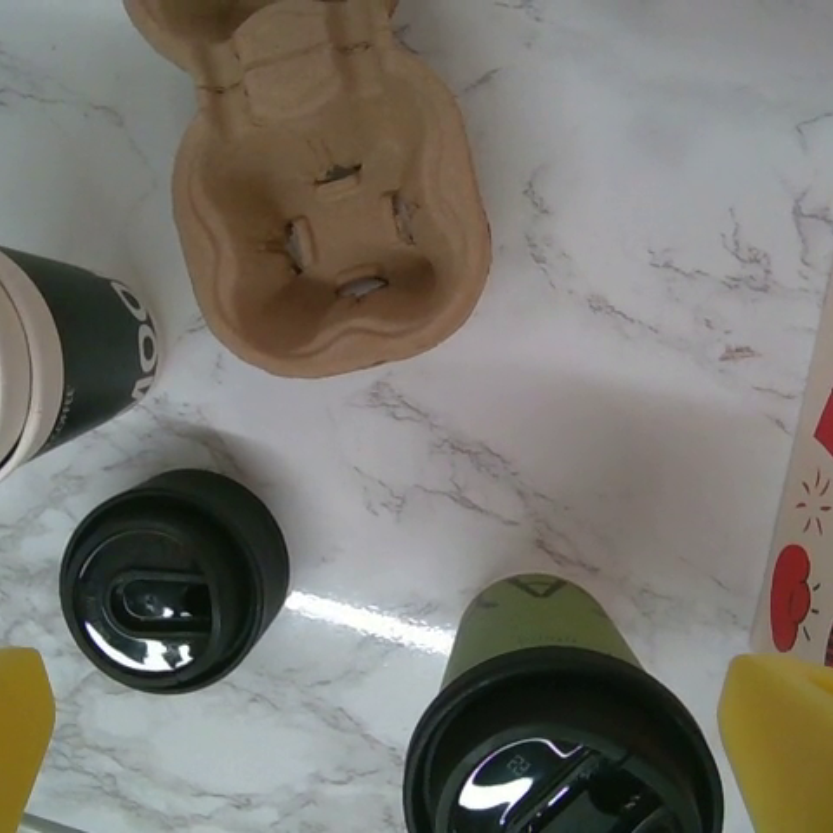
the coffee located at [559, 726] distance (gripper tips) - 10.6 cm
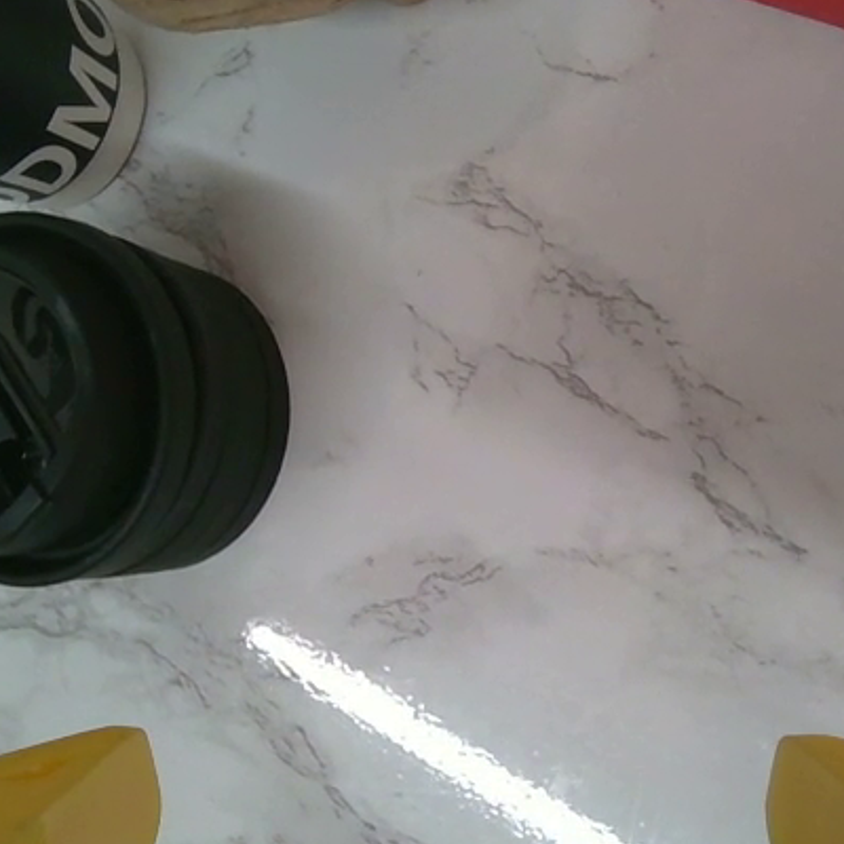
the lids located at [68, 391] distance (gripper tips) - 12.8 cm
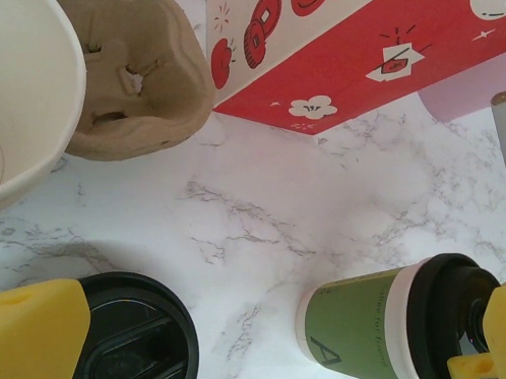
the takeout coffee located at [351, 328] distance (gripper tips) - 17.7 cm
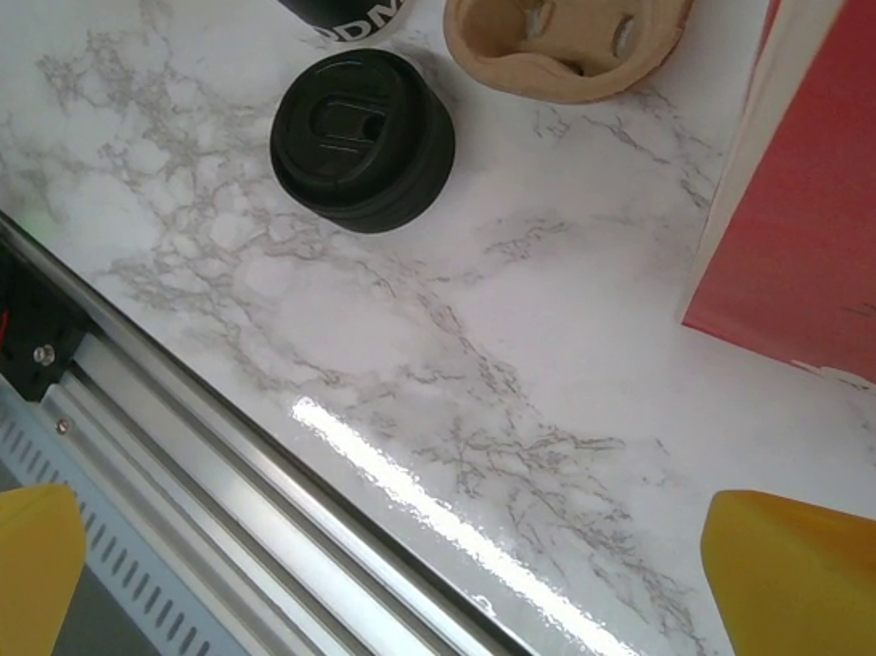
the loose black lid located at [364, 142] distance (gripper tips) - 23.1 cm
